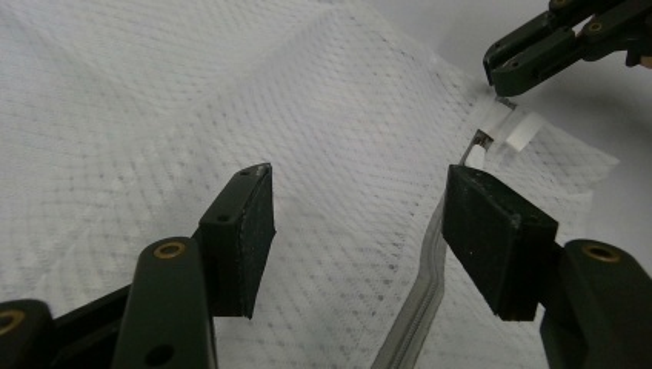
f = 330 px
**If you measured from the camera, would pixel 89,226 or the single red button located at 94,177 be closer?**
This image doesn't seem to have a single red button in it.

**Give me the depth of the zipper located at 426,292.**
~15.6 cm

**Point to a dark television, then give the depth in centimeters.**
I'd need a view that shows the dark television, and this one doesn't.

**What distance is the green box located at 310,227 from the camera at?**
I don't see any green box in this image.

